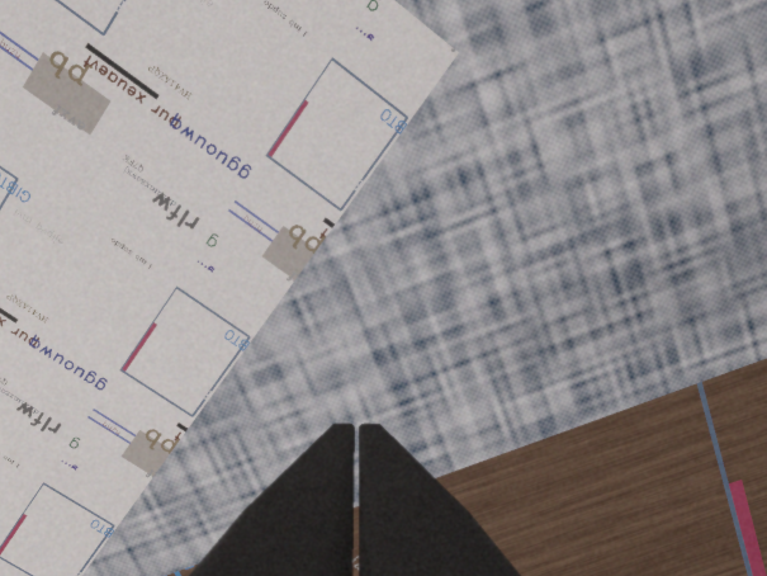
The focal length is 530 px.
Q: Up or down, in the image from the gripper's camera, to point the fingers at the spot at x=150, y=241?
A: up
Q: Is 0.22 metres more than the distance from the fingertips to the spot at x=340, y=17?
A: yes
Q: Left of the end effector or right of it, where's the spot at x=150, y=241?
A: left
